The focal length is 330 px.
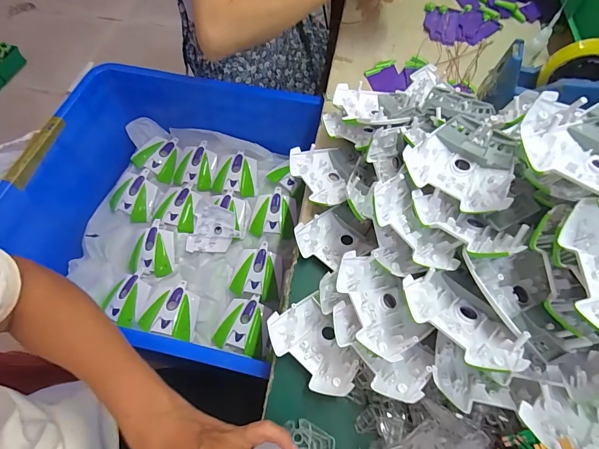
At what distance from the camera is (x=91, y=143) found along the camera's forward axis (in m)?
0.676

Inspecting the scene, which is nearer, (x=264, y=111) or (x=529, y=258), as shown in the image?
(x=529, y=258)

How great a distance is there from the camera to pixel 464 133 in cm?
35.5

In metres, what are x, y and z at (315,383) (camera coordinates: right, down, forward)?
(0.016, 0.155, 0.324)

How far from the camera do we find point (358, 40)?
62.4cm

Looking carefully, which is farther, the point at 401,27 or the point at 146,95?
the point at 146,95

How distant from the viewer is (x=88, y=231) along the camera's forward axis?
26.41 inches

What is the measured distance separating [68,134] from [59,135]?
0.023 metres

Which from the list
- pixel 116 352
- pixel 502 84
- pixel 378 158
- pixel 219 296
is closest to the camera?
pixel 116 352

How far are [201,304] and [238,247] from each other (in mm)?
126

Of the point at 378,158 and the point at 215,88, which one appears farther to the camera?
the point at 215,88

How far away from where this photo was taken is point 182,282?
60.8cm

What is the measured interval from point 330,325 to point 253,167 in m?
0.441

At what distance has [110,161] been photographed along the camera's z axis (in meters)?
0.722

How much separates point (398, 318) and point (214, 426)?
196mm

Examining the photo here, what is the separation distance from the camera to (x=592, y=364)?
0.259 metres

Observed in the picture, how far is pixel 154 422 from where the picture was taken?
29.1cm

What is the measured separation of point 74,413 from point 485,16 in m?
0.904

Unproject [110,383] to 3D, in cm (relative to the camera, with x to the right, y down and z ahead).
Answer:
(-17.7, 14.9, 31.1)

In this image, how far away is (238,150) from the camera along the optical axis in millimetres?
714

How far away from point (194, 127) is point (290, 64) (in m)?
0.262

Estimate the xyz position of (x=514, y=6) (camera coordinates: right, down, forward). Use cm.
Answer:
(42.1, -42.9, 65.2)

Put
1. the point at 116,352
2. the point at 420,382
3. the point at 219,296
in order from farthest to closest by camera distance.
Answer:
1. the point at 219,296
2. the point at 116,352
3. the point at 420,382
